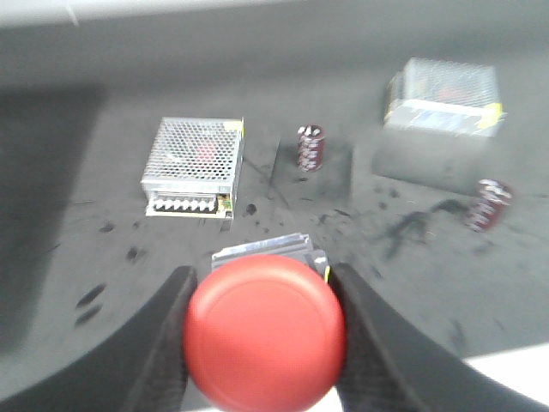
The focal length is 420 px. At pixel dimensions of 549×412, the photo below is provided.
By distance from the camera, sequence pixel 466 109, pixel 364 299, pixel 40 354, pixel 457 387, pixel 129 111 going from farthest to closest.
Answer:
pixel 129 111, pixel 466 109, pixel 40 354, pixel 364 299, pixel 457 387

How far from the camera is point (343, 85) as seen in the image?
2.085 ft

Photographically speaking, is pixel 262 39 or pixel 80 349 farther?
pixel 262 39

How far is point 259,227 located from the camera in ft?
1.494

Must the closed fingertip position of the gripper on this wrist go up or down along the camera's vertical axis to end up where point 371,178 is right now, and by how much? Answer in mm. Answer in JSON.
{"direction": "up", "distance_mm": 42}

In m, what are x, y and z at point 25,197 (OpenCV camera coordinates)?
(-0.277, 0.012, 0.493)

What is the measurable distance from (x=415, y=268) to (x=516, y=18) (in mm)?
606

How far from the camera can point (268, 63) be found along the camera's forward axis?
2.236ft

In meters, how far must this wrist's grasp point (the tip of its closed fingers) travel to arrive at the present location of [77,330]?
0.324

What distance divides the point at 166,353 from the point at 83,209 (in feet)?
1.437

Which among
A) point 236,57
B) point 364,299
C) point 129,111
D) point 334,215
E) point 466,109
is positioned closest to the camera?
point 364,299

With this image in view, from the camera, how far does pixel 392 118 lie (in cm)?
55.5

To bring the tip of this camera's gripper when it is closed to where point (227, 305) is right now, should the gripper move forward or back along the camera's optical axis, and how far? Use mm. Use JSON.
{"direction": "back", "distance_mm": 22}

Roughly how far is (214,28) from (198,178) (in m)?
0.419

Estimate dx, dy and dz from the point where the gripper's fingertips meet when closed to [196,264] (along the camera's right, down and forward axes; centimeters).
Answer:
(-6.9, 4.7, 30.4)

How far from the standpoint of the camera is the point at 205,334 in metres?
0.097

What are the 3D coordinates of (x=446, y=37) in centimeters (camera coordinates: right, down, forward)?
(30.9, -25.6, 72.8)

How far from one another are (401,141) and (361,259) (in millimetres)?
195

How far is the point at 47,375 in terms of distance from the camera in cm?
35.5

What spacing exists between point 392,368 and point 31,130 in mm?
618

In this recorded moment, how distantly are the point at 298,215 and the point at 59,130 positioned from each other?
35.0 cm

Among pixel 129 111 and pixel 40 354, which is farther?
pixel 129 111

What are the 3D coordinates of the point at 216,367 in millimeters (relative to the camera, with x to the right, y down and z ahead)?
(-11, 40, 95)

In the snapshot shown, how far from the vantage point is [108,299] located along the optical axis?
1.313ft

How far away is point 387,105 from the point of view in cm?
59.7

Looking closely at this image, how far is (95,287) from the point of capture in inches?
16.12

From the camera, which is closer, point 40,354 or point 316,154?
point 40,354
